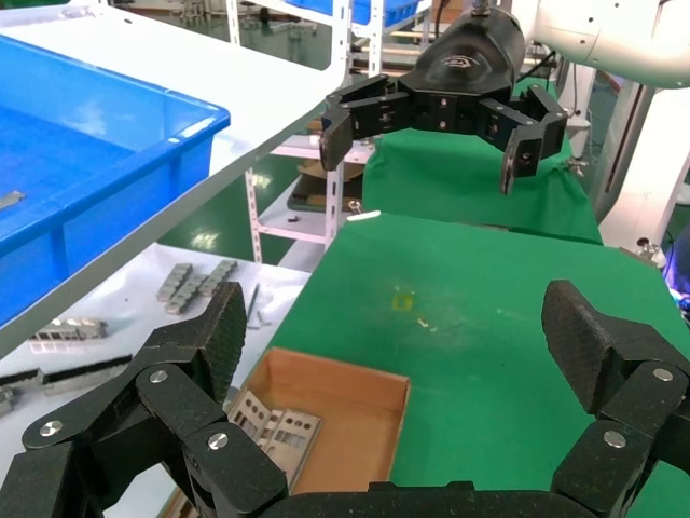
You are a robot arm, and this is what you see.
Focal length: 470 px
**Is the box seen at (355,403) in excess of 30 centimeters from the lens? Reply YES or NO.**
YES

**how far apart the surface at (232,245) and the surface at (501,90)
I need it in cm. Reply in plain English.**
Between the surface at (232,245) and the surface at (501,90), the distance is 193.3 centimeters.

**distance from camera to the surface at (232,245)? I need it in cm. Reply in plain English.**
From where the picture was taken, the surface at (232,245) is about 213.8 centimeters away.

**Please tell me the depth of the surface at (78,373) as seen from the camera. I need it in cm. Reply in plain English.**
Measured from the camera, the surface at (78,373) is 73.5 centimeters away.

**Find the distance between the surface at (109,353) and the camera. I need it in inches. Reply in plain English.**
The distance from the camera to the surface at (109,353) is 31.4 inches.

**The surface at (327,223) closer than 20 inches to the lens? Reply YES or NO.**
NO

